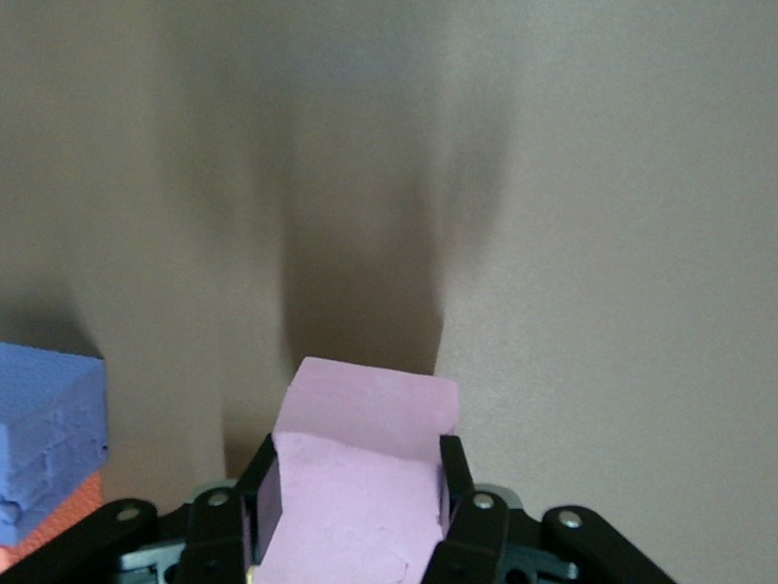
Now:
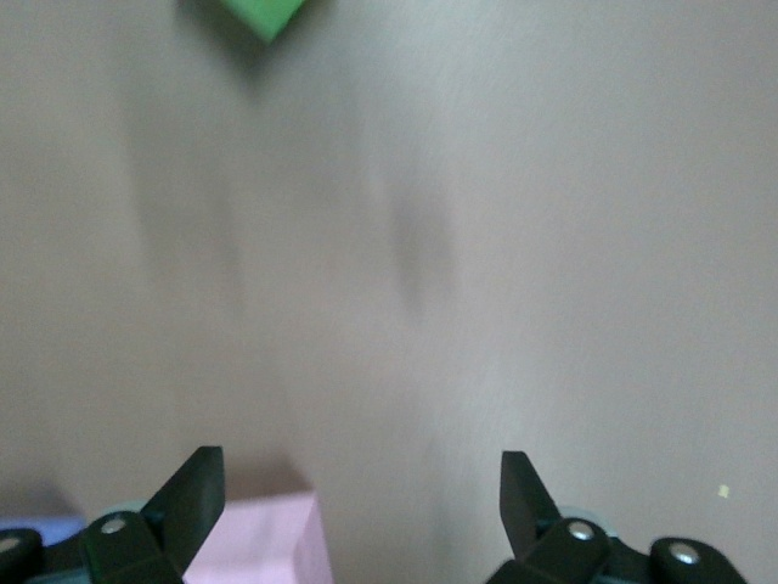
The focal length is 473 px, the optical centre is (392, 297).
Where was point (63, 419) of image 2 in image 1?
[90, 241]
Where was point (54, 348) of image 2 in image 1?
[84, 150]
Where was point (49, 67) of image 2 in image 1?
out of view
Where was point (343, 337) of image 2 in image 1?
[452, 212]
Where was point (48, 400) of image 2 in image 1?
[72, 215]
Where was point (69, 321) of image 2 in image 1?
[107, 118]
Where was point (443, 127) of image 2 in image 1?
out of view
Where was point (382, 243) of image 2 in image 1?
[536, 97]
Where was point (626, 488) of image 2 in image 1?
[732, 460]
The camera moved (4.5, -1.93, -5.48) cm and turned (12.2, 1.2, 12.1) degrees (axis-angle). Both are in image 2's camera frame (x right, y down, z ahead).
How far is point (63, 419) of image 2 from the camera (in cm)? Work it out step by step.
In image 1: (90, 241)
Lens distortion: small
Corrected for the turn = (90, 241) rotated by (-12.2, -1.2, -12.1) degrees = (78, 409)
Parallax in x = 78 - 63 = 15 px
Pixels from centre = 78 - 392 = -314 px
Depth = (focal length * move right - pixels from centre * move ahead) / parallax = (473 * 4.5 - (-314) * (-5.48)) / 15 = (2128.5 - 1720.72) / 15 = 407.78 / 15 = 27.2 cm
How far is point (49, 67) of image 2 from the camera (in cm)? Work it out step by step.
In image 1: out of view, so can't triangulate
Estimated depth: about 24.7 cm
